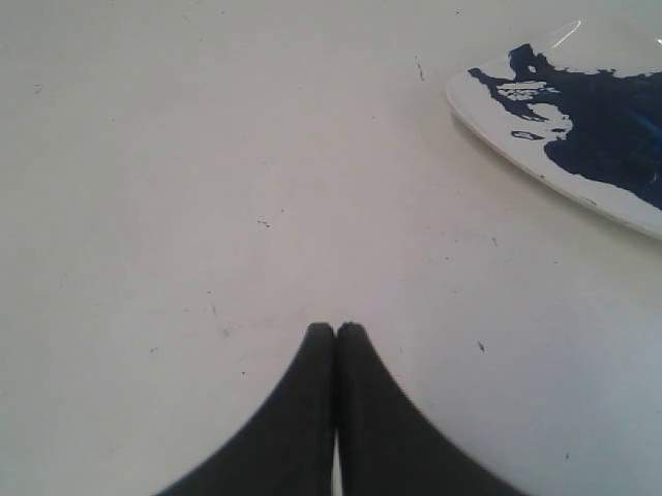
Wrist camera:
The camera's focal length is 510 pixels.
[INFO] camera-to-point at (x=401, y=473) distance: 6.3 cm.
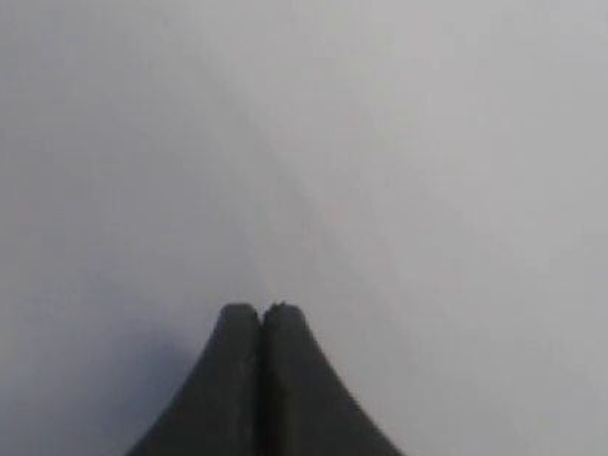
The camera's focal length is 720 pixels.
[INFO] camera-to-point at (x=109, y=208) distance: 13.0 cm.
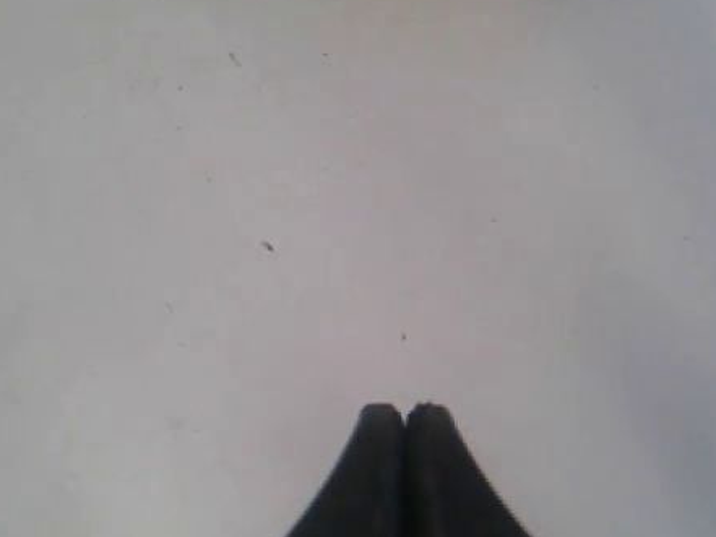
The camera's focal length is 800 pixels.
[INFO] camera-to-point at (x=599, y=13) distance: 29.8 cm.
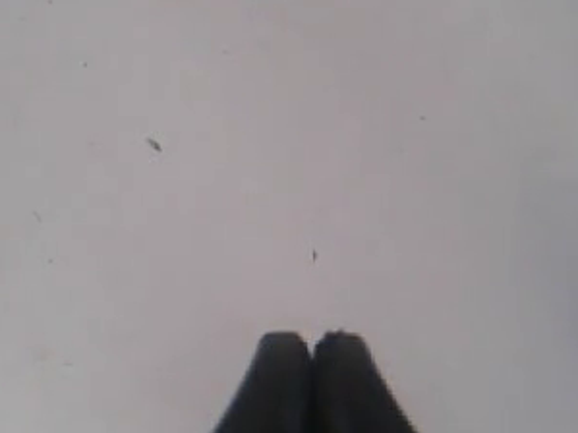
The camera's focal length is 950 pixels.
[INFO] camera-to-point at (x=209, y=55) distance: 29.4 cm.
